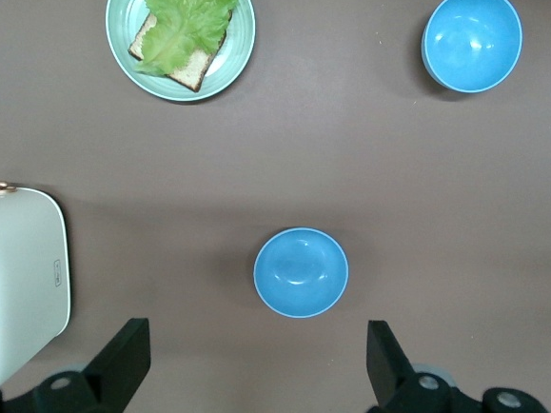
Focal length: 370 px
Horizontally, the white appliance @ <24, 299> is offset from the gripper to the left.
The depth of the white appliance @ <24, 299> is 44 centimetres.
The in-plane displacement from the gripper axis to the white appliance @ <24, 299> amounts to 30 centimetres to the left and 10 centimetres down.
